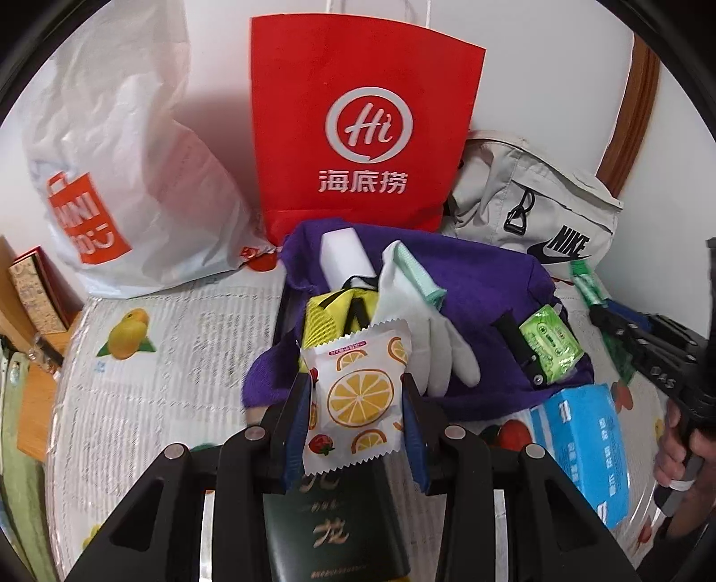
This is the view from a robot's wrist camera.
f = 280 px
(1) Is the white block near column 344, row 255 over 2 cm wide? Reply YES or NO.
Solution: YES
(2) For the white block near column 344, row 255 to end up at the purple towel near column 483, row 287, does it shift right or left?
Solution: right
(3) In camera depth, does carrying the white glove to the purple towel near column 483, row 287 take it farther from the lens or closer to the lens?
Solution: farther
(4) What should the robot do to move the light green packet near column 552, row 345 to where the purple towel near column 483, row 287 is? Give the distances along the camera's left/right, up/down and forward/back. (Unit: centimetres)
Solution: left 4.6 cm, up 6.7 cm, forward 8.8 cm
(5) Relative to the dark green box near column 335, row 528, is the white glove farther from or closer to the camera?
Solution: farther
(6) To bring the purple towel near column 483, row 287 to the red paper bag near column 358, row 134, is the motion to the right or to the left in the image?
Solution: left
